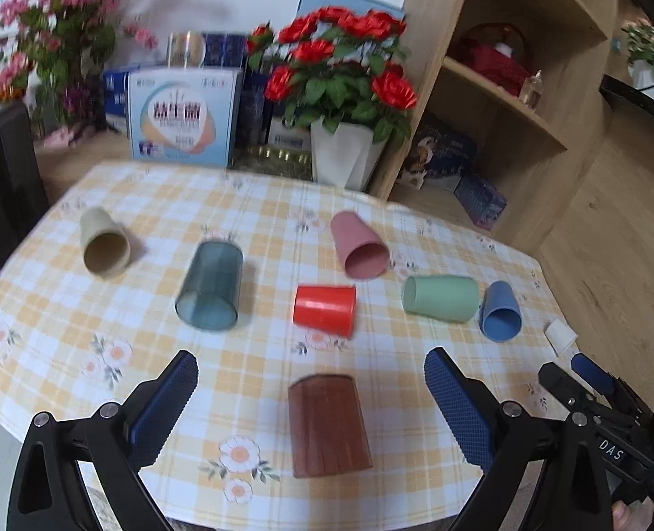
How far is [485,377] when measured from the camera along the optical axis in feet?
1.145

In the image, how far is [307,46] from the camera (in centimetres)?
33.3

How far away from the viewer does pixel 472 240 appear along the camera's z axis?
627 millimetres

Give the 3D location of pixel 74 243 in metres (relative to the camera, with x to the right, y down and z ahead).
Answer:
(-0.394, -0.038, 0.310)

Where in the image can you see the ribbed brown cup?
(327,426)

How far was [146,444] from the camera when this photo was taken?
58mm

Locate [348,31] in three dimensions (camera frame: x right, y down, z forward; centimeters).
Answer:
(3.9, -34.8, 31.1)

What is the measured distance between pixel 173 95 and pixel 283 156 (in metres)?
0.338

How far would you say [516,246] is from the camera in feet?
2.213

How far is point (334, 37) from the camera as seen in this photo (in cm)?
32.9

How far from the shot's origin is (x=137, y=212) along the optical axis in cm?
39.4

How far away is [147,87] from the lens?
0.438m

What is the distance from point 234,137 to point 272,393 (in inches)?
22.98

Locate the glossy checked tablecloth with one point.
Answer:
[60, 332]

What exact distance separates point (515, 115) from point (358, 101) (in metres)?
0.611

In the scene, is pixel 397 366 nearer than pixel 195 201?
Yes

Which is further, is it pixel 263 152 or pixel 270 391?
pixel 263 152

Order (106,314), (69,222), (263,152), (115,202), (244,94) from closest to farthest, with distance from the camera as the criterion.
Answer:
(106,314), (69,222), (115,202), (244,94), (263,152)

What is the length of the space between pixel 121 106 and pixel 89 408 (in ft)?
2.869
